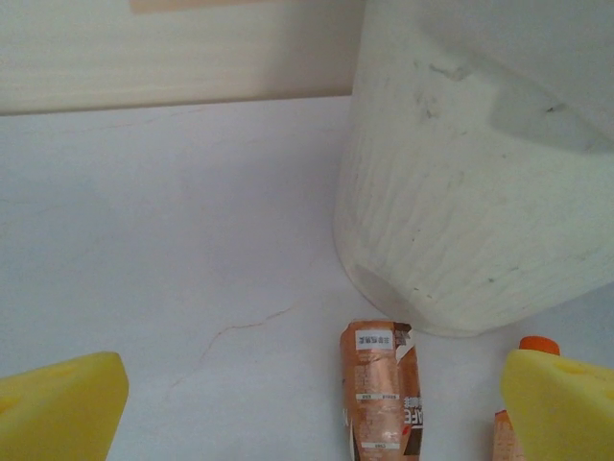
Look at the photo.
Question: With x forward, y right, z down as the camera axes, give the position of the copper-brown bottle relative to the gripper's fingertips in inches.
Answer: [6.6, 2.0, 3.1]

